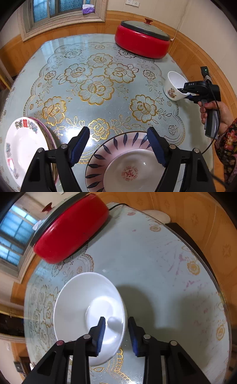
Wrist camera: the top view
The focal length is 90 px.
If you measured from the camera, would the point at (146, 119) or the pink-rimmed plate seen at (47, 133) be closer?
the pink-rimmed plate seen at (47, 133)
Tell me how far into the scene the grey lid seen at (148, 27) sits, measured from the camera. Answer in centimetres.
approximately 33.1 centimetres
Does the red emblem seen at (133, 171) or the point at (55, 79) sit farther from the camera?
the point at (55, 79)
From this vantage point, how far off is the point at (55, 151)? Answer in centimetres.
approximately 5.8 centimetres
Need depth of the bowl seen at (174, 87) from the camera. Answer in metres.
approximately 0.239 metres
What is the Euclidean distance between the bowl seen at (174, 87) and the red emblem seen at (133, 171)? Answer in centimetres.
approximately 24.9 centimetres
